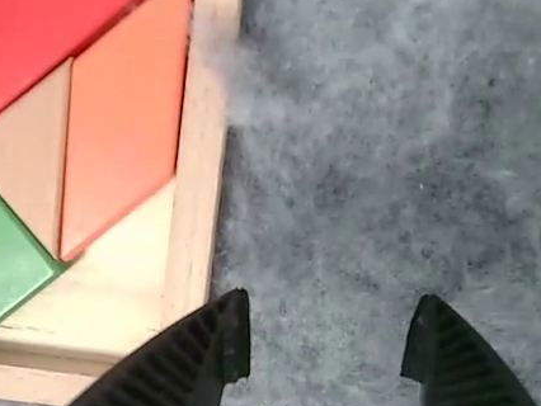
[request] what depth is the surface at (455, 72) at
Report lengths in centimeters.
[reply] Estimated at 14.8 centimeters.
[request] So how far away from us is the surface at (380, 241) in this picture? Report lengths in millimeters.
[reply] I'd say 154 millimeters.
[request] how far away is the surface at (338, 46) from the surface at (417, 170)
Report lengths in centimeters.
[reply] ~3.8 centimeters
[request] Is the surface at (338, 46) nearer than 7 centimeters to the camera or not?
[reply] no
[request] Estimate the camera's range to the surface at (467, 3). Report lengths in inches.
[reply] The depth is 5.7 inches.
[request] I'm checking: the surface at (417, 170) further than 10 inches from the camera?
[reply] no
